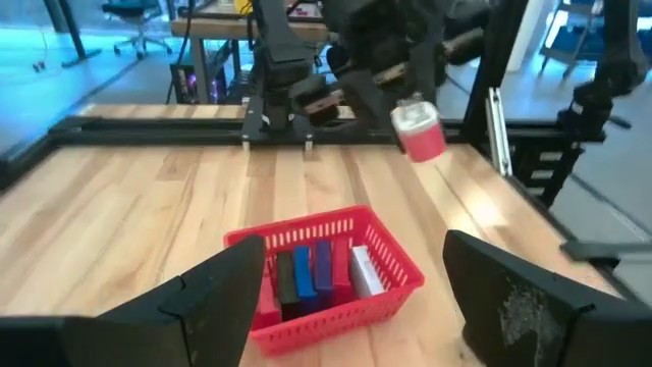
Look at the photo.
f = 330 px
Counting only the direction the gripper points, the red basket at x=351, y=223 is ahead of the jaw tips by 0.22 m.
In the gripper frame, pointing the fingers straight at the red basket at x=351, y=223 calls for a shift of 0.01 m to the right and 0.10 m down.
